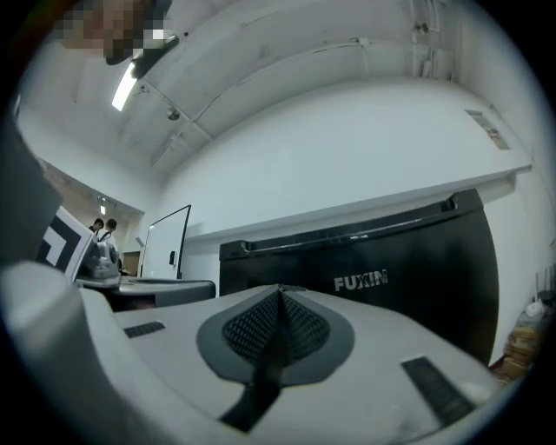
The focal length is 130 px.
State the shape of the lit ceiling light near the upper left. A long, thin rectangle
How do the spot at pixel (212, 262) and the spot at pixel (248, 275) compare, which is closer to the camera? spot at pixel (248, 275)
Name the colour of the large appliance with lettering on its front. Black
Say whether the black cabinet @ (390, 279) sits closer to the lens than the spot at pixel (249, 220) does. Return a boolean. true
Determine whether the spot at pixel (358, 274) is positioned at a distance of less than 8.1in from the camera. Return a boolean. true
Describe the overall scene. A fisheye view shows an indoor room with white walls and pipes along the ceiling. A pale gripper with dark textured pads fills the foreground, facing a large unit marked FUXIN. People stand in the background on the left, near a board on the wall side of the room.
